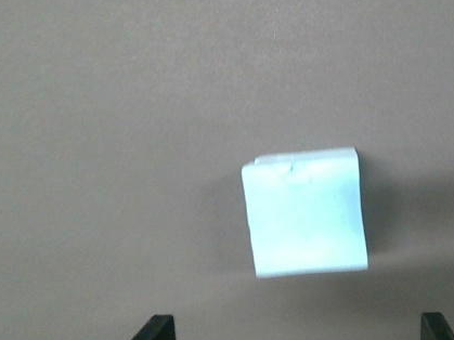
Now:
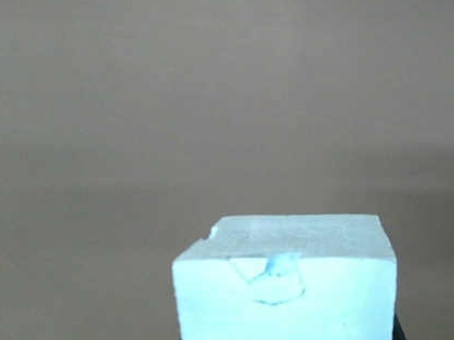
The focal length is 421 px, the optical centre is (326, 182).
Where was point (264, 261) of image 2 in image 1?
moved
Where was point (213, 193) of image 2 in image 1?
out of view
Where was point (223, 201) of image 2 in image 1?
out of view
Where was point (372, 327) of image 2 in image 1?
moved
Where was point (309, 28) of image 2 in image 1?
out of view
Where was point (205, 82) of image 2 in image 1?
out of view
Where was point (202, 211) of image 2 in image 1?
[442, 179]
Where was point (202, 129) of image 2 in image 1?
[435, 35]
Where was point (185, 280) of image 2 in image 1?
moved
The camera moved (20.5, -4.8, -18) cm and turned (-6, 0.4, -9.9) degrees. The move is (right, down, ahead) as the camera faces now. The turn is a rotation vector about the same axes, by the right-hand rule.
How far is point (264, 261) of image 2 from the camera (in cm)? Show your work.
In image 1: it moved, so can't triangulate
Depth by eye ≈ 11.6 cm
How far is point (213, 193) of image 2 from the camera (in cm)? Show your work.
In image 1: out of view, so can't triangulate
Depth by eye ≈ 43.9 cm
